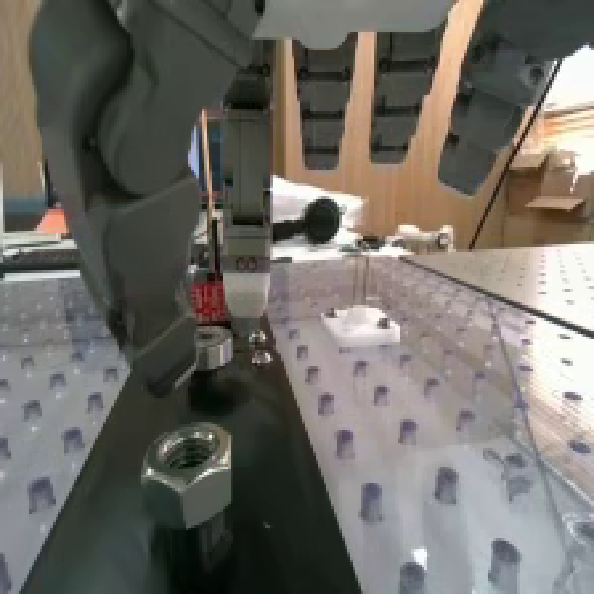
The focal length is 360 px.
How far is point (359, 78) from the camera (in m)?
2.499
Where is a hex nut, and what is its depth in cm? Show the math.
Location: (186, 473)
Opposite edges: (141, 475), (229, 475)
Apparent span = 229 - 141 = 88 px
Actual span ≈ 1.8 cm
Distance = focal length · actual span / apparent span = 360 · 1.8 / 88 = 7.4 cm
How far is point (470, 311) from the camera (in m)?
0.252
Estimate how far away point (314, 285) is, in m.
0.332
